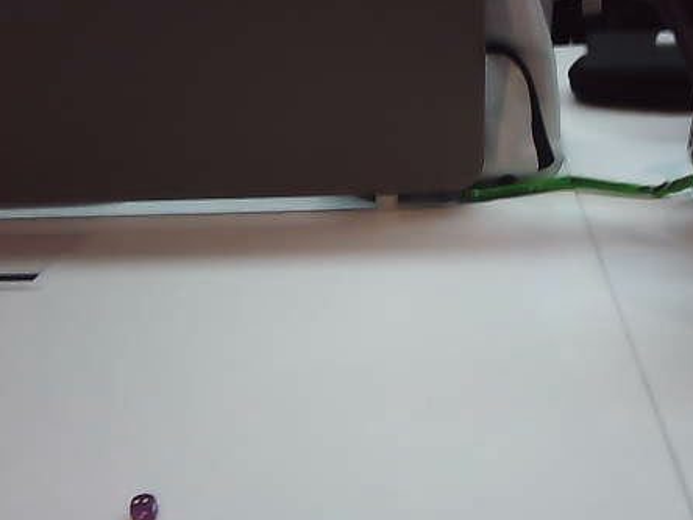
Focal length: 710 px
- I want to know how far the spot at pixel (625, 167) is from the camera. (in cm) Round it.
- 79 cm
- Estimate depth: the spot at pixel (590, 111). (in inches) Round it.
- 38 in
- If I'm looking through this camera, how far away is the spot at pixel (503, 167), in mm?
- 752 mm
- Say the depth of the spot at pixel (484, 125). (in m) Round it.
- 0.68 m
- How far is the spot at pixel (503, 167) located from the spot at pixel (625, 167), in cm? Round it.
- 15 cm
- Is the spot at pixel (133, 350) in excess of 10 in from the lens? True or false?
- true
